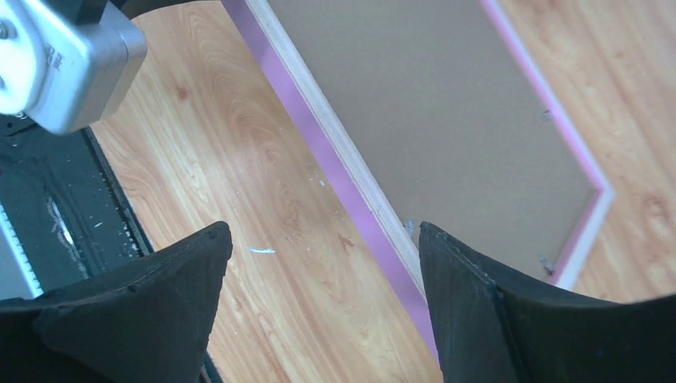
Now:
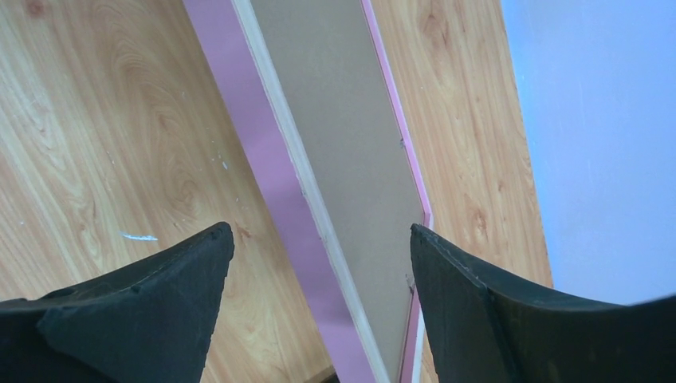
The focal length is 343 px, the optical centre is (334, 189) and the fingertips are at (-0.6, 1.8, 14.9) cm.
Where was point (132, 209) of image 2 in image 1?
[254, 228]
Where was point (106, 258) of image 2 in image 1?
[240, 268]
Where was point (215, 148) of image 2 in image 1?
[312, 168]
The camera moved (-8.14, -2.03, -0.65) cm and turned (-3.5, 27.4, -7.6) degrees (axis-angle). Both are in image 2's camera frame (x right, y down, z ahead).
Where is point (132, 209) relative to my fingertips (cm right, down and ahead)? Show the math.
Match in image 1: (254, 228)
Lens distortion: small
With the camera's turn undone = (254, 228) rotated by (3.5, -27.4, 7.6) degrees = (37, 187)
Disparity in x = 37 - 132 = -95 px
Pixels from centre = 37 - 334 = -297 px
Depth = (focal length * move right - pixels from centre * move ahead) / disparity = (343 * (-8.14) - (-297) * (-0.65)) / (-95) = (-2792.02 - 193.05) / (-95) = -2985.07 / (-95) = 31.4 cm
Right of the camera = (x - centre x) * depth / focal length = (132 - 334) * 31.4 / 343 = -18.5 cm
Down from the camera = (y - centre y) * depth / focal length = (209 - 189) * 31.4 / 343 = 1.8 cm
Offset = (right, down, depth) - fingertips = (-18.5, 1.8, 31.4) - (-0.6, 1.8, 14.9) = (-17.9, 0.0, 16.5) cm
Between the fingers? no
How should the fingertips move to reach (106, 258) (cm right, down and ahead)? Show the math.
Match in image 1: (240, 268)
Lens distortion: small
With the camera's turn undone = (240, 268) rotated by (3.5, -27.4, 7.6) degrees = (8, 237)
Disparity in x = 8 - 106 = -98 px
Pixels from centre = 8 - 334 = -326 px
Depth = (focal length * move right - pixels from centre * move ahead) / disparity = (343 * (-8.14) - (-326) * (-0.65)) / (-98) = (-2792.02 - 211.9) / (-98) = -3003.92 / (-98) = 30.7 cm
Right of the camera: about -20.7 cm
Down from the camera: about 6.3 cm
Offset = (right, down, depth) - fingertips = (-20.7, 6.3, 30.7) - (-0.6, 1.8, 14.9) = (-20.1, 4.5, 15.8) cm
Between the fingers? no
